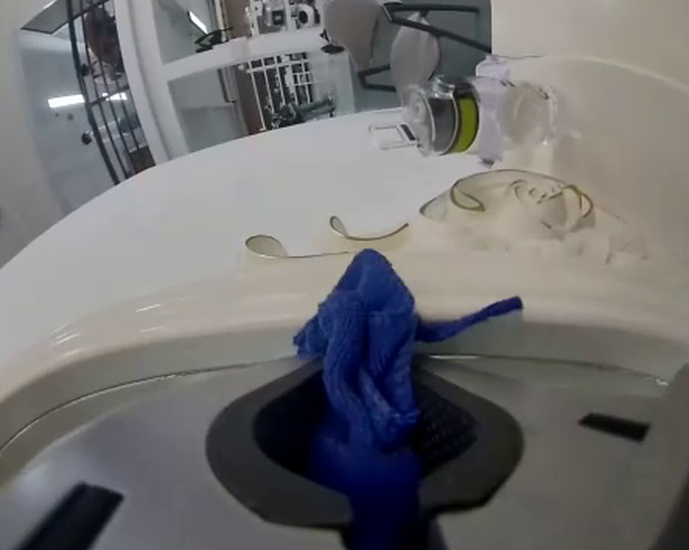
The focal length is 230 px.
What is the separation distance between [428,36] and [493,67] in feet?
2.654

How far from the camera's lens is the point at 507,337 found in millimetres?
92

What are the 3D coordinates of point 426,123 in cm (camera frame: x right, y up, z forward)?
(5.7, 10.4, 13.6)

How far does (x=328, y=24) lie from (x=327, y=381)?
1.426m

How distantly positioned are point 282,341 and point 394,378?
0.171 feet

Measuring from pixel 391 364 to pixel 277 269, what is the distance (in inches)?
3.27

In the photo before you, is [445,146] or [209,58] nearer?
[445,146]

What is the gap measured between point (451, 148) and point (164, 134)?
3.393 meters

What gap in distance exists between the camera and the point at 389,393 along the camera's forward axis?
85 mm

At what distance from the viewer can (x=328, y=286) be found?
0.119 meters

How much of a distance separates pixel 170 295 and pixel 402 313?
13.7 cm

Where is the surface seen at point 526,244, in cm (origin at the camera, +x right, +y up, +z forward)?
(11.5, 1.6, 12.4)

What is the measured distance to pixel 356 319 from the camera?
92 millimetres

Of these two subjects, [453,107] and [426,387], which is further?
[453,107]

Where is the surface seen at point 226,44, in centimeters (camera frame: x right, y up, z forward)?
(-134.8, 242.2, 166.9)

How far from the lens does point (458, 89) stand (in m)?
0.118

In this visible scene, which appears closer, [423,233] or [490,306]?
[490,306]

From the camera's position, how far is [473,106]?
4.83 inches

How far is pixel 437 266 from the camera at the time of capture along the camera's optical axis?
11.9cm

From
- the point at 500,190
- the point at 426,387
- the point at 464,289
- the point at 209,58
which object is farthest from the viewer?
the point at 209,58

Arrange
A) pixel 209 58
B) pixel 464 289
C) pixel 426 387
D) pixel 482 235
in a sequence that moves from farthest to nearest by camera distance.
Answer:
pixel 209 58
pixel 482 235
pixel 464 289
pixel 426 387

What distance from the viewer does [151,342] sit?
0.106m

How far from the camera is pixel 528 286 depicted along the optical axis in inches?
3.79
